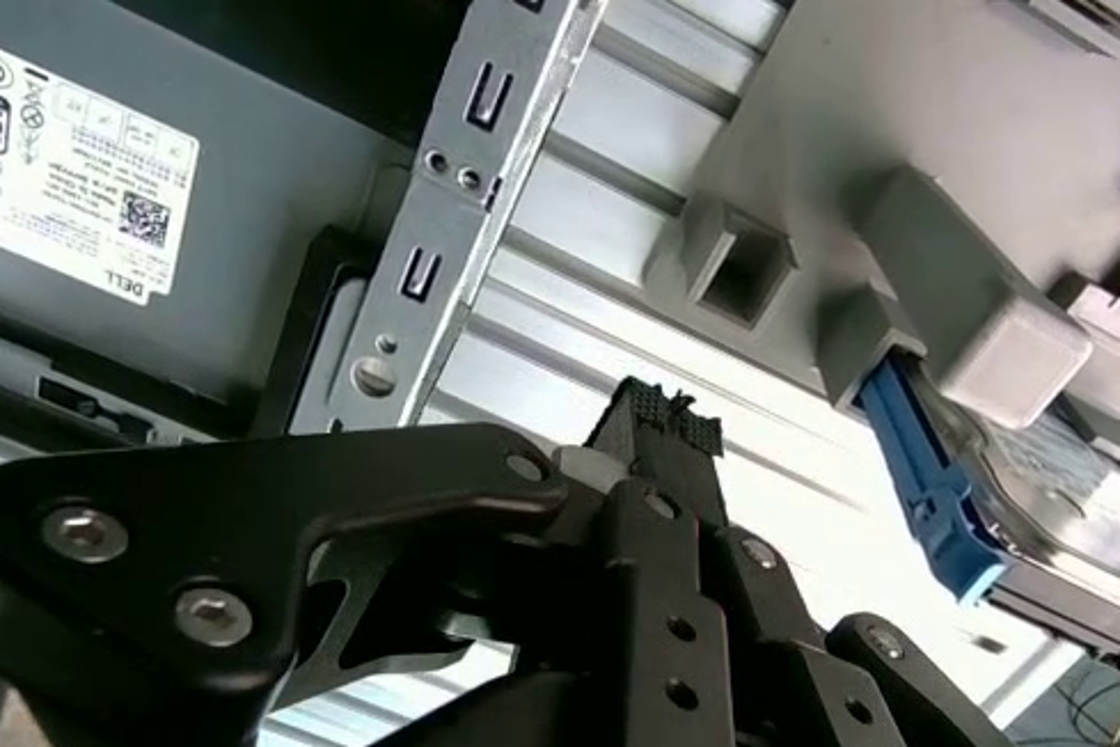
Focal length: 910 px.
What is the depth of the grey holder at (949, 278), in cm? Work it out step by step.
True span ≈ 2.9 cm
Edge pixels: (919, 337), (1002, 253)
Span in pixels = sqrt((1002 - 919)^2 + (337 - 253)^2) = 118 px
Distance from the camera = focal length * true span / span in pixels = 910 * 2.9 / 118 = 22.4 cm
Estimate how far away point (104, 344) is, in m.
0.211
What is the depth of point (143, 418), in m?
0.210
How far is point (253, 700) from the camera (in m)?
0.070
